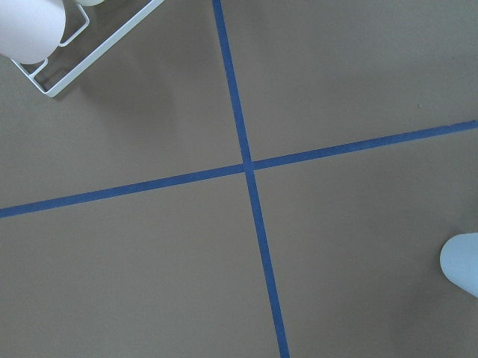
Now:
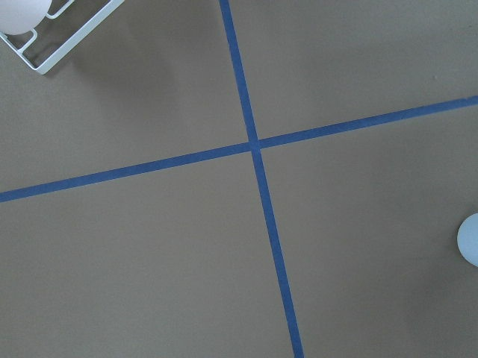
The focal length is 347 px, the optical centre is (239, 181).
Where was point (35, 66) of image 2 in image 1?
[45, 90]
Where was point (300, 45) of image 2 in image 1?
[293, 74]
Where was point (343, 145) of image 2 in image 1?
[332, 167]
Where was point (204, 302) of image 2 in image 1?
[197, 315]
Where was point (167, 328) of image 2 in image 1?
[162, 340]
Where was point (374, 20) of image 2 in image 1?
[362, 51]
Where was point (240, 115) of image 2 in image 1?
[235, 139]
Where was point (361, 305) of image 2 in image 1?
[348, 321]
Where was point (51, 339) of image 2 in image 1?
[52, 348]
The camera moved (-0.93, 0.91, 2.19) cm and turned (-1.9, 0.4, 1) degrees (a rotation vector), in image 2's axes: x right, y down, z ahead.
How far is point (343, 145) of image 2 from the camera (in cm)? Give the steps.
In image 1: (332, 167)
Lens distortion: small
Without the rotation = (332, 167) rotated by (1.9, -0.4, -1) degrees = (329, 154)
Shift in x = 329 − 343 = -14 px
Pixels from centre = 329 − 239 = 90 px
Depth = (focal length × move right − pixels from centre × move ahead) / shift = (347 × (-0.93) − 90 × 2.19) / (-14) = (-322.71 − 197.1) / (-14) = -519.81 / (-14) = 37.1 cm
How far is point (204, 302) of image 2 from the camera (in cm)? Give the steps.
In image 1: (197, 315)
Lens distortion: small
Without the rotation = (197, 315) rotated by (1.9, -0.4, -1) degrees = (197, 303)
Shift in x = 197 − 204 = -7 px, too small to triangulate
Depth by eye ≈ 36.6 cm
